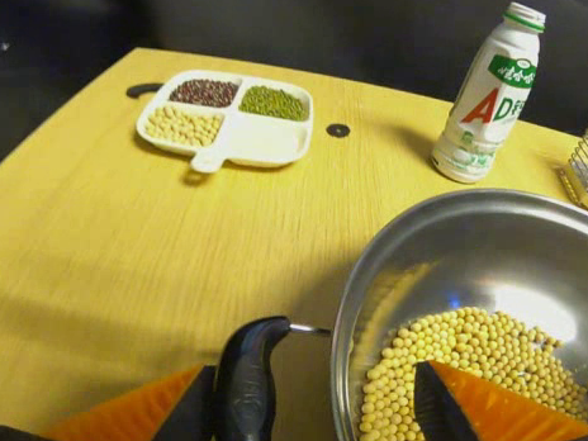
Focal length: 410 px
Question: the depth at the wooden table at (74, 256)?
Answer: 234 millimetres

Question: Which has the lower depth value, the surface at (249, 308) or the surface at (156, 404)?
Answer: The surface at (156, 404)

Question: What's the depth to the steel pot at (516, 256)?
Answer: 259 millimetres

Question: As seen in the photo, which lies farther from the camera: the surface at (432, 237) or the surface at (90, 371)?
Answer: The surface at (432, 237)

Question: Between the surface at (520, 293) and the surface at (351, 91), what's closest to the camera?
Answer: The surface at (520, 293)

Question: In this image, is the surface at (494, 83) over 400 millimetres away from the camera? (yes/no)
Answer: No

